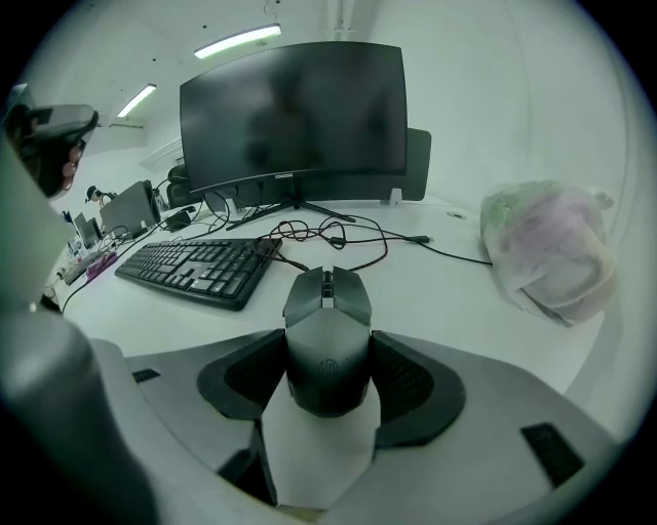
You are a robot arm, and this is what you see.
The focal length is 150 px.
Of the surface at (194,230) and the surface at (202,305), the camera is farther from the surface at (194,230).
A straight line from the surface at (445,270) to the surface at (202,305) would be 325 mm long.
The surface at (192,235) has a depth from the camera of 375 mm.
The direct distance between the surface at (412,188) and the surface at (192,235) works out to 718 mm.
